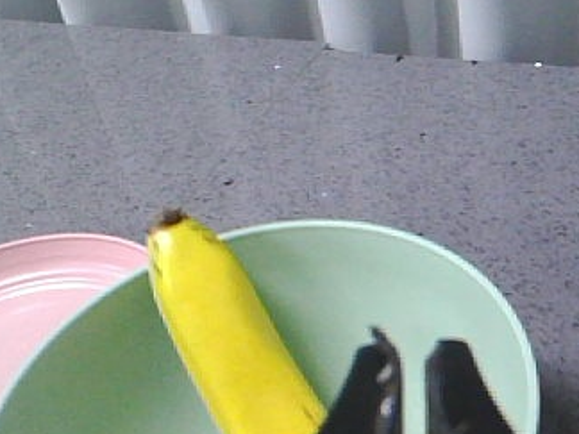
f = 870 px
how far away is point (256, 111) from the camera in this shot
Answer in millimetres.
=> 680 mm
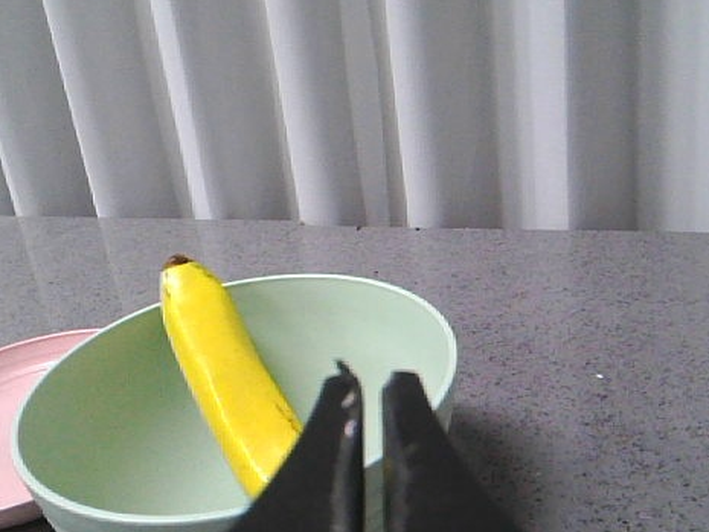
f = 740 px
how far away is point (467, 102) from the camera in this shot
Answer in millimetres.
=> 701 mm
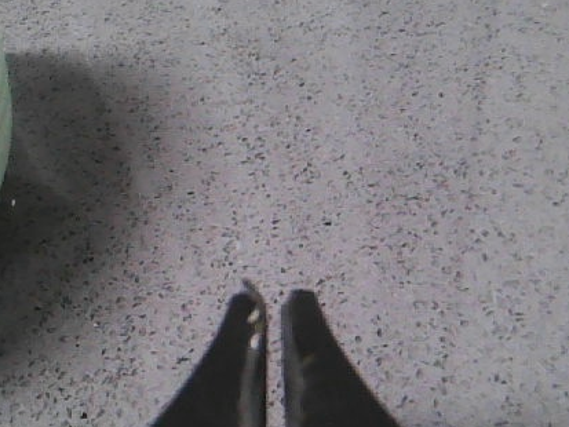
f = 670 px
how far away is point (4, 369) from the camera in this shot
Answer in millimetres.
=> 241 mm
